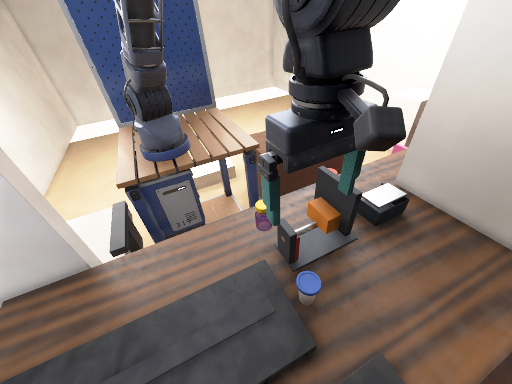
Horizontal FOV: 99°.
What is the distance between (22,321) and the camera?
0.51m

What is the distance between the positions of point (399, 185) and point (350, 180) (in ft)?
2.09

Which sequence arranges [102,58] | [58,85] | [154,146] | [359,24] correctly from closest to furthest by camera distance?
[359,24] → [154,146] → [102,58] → [58,85]

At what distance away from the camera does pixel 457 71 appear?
1.804ft

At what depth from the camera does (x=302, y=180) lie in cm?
180.6

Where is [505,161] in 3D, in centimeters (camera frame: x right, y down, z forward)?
(59.8, -7.3, 52.4)

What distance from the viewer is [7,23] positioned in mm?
2688

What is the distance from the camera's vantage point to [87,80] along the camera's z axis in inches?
138.45

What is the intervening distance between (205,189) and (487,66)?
1917mm

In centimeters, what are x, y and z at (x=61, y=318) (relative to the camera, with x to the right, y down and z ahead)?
(-45.7, 29.7, 51.3)

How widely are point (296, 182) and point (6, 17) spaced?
4.12 m

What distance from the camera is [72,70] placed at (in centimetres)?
337.8

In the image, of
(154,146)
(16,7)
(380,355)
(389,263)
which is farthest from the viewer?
(16,7)

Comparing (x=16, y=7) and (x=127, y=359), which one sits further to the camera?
(x=16, y=7)

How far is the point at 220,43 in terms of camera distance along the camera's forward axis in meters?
4.04

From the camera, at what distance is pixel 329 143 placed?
223 millimetres

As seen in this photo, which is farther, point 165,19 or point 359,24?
point 165,19

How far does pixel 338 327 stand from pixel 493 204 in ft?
1.72

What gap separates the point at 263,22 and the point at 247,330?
5.12 meters

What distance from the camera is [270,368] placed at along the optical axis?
399mm

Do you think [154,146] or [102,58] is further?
[102,58]

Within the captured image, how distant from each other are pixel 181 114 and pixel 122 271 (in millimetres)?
967

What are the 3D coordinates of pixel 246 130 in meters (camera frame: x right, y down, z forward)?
(-0.136, -0.883, 3.136)
